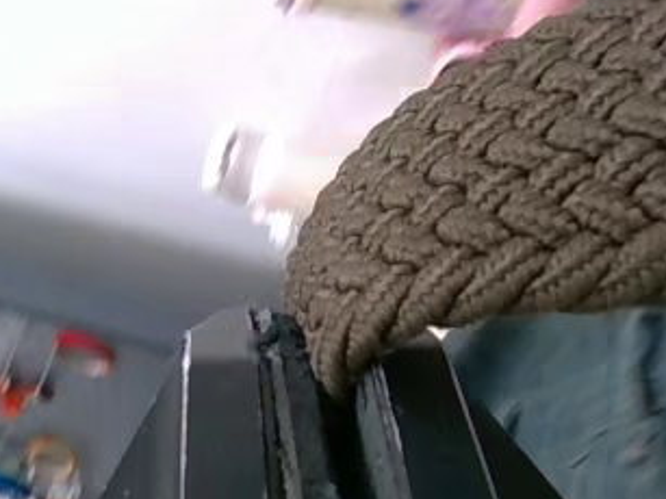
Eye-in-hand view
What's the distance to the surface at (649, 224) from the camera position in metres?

0.067

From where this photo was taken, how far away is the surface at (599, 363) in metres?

0.378

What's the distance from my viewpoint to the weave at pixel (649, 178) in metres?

0.067

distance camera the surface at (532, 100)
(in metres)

0.073

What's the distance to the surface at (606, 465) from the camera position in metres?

0.350

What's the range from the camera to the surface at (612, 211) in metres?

0.067

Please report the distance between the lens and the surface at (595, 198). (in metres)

0.068

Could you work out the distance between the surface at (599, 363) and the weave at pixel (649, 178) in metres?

0.328

